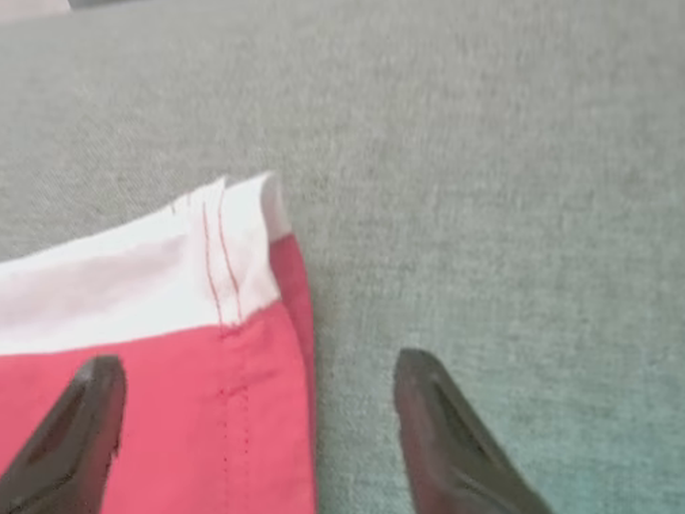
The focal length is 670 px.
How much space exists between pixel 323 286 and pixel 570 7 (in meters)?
0.104

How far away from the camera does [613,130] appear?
0.162 metres

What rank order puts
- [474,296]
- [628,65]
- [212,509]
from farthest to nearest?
[628,65] > [474,296] > [212,509]

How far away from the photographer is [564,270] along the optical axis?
144 mm

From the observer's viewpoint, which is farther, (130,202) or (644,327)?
(130,202)

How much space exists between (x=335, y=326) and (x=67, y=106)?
133 mm

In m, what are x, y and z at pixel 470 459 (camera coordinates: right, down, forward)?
(0.016, 0.025, 0.083)

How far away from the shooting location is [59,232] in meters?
0.183

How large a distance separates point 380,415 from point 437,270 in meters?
0.035

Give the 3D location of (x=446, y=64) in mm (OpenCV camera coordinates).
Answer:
(27, -50, 187)

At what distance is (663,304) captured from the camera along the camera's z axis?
136 millimetres

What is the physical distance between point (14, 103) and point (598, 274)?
0.649 feet

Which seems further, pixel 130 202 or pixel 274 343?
pixel 130 202

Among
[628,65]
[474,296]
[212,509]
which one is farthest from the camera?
[628,65]

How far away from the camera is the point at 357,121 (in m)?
0.181

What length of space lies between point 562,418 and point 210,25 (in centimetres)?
17.1

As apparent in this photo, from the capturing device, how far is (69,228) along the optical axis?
0.183 metres

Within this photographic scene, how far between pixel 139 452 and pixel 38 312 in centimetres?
5.0

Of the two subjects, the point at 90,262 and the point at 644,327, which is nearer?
the point at 644,327

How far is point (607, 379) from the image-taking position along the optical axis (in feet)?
0.427

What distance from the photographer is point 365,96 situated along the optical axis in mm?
187

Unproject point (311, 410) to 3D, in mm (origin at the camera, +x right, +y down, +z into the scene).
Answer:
(-6, 31, 133)

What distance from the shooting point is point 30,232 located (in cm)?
18.7
